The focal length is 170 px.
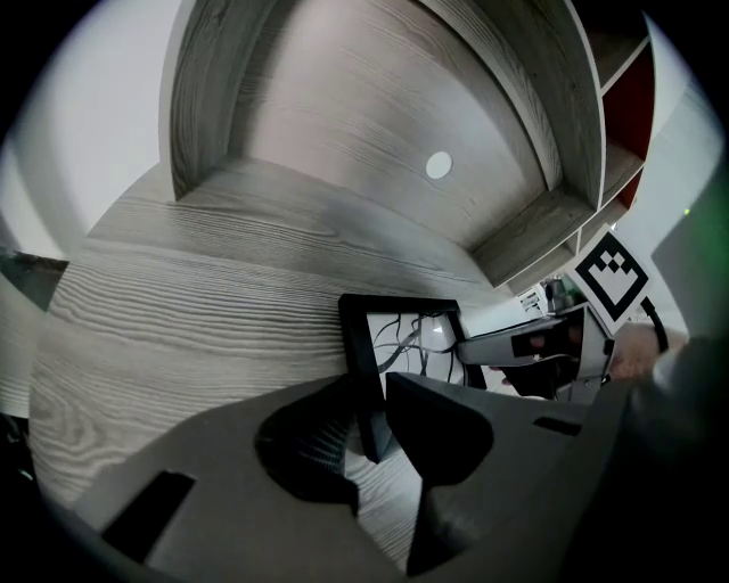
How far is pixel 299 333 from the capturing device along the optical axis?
106 mm

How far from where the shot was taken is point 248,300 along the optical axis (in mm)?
98

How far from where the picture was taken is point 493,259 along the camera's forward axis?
416mm

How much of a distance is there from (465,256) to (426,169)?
0.238 meters

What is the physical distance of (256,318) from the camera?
0.096m

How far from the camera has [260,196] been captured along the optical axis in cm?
15.0

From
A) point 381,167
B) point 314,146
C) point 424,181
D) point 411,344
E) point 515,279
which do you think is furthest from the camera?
point 515,279

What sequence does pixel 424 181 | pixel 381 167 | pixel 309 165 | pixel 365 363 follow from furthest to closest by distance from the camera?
pixel 424 181, pixel 381 167, pixel 309 165, pixel 365 363

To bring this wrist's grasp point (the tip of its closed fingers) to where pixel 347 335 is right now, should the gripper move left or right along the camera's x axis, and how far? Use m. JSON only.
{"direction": "left", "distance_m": 0.021}

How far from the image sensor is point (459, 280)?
0.290m

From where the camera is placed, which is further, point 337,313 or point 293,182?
point 293,182

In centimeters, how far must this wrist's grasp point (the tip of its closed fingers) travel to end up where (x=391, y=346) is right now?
2.2

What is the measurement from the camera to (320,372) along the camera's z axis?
0.325 feet

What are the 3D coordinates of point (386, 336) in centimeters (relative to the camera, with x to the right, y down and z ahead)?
(1.5, 3.5, 12.8)

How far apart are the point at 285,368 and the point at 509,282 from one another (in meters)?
0.719

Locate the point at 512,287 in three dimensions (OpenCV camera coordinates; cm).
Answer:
(53.6, -1.1, 52.5)

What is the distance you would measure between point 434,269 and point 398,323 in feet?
0.519

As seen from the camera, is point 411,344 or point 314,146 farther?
point 314,146

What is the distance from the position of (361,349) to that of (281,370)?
0.173 feet

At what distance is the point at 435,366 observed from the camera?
0.141m

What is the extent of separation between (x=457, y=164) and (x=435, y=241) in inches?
5.96

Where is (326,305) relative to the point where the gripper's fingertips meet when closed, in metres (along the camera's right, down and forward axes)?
(-0.038, -0.042, 0.017)

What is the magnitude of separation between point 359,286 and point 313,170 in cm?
19.8

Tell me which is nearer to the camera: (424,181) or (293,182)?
(293,182)

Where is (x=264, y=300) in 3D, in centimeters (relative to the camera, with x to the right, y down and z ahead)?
(-6.7, 0.6, 10.4)

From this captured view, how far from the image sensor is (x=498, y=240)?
406mm

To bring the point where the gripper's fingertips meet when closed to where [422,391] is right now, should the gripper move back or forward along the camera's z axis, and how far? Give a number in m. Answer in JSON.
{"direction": "back", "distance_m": 0.037}
